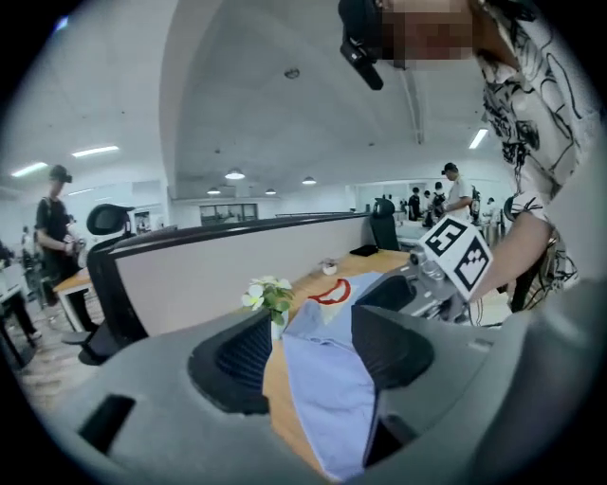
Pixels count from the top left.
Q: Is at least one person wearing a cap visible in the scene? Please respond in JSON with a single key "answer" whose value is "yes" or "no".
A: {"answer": "yes"}
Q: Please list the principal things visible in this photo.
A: Gripper, desk, garment, potted flowers, partition, office chairs, people, ceiling lights.
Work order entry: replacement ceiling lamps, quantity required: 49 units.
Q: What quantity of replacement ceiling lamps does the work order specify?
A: The work order specifies 49 units.
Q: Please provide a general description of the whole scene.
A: The photo shows a bright indoor workspace seen through a wide-angle lens, with the grey and black jaws of a gripper in the foreground. A wooden desk holds a light blue garment and a small arrangement of white flowers, with a pale partition behind it. A person in a black-and-white patterned shirt stands at the right, and several other people are visible in the background.
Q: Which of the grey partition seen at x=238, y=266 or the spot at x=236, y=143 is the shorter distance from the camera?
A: the grey partition seen at x=238, y=266
